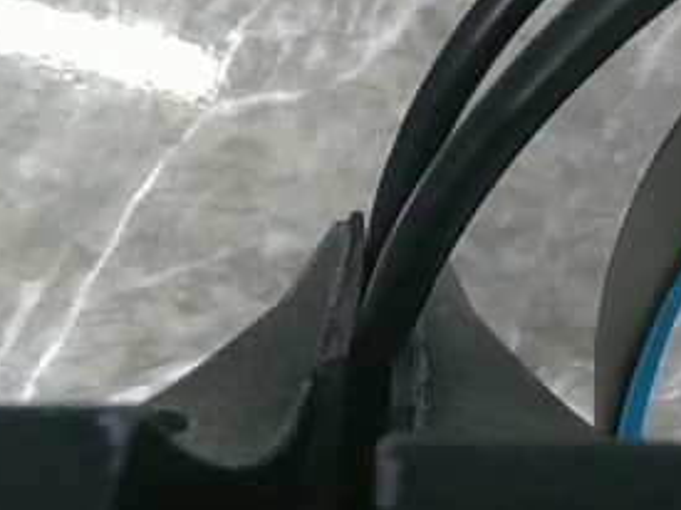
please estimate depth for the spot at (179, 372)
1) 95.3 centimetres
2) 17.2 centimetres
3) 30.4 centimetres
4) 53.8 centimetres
3
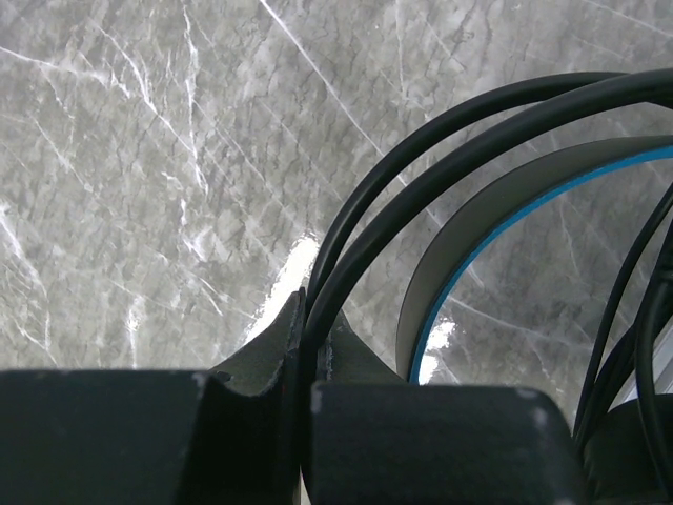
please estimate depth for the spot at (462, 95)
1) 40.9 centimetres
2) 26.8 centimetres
2
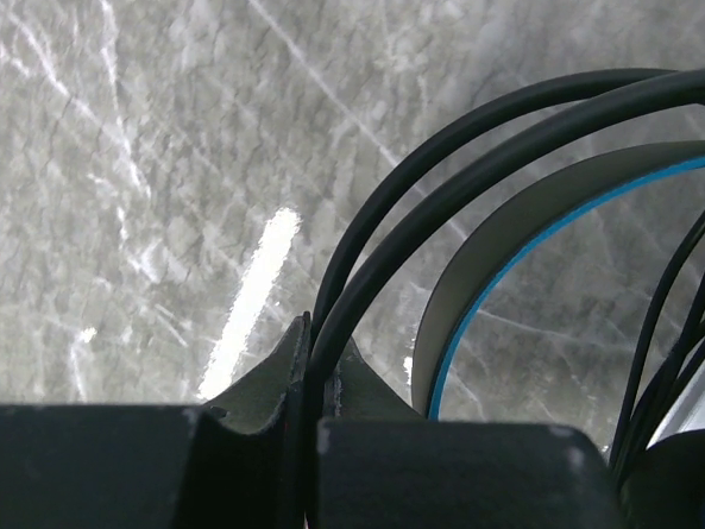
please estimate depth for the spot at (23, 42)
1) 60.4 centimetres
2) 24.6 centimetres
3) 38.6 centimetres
2
